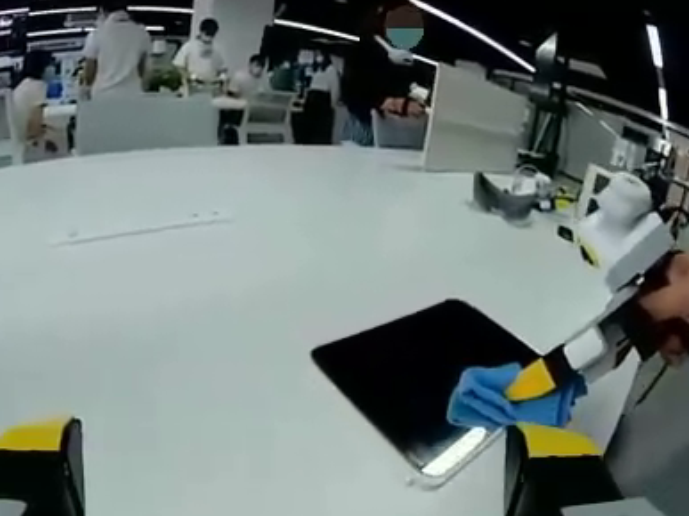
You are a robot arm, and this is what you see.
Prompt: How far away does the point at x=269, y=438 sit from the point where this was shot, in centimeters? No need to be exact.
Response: 25 centimeters

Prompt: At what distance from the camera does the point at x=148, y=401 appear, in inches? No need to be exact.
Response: 10 inches

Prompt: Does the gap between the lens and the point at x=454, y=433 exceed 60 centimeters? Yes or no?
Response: no

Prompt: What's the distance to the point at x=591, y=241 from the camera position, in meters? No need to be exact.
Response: 0.25 meters

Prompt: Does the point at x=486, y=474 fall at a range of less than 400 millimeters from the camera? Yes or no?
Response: yes

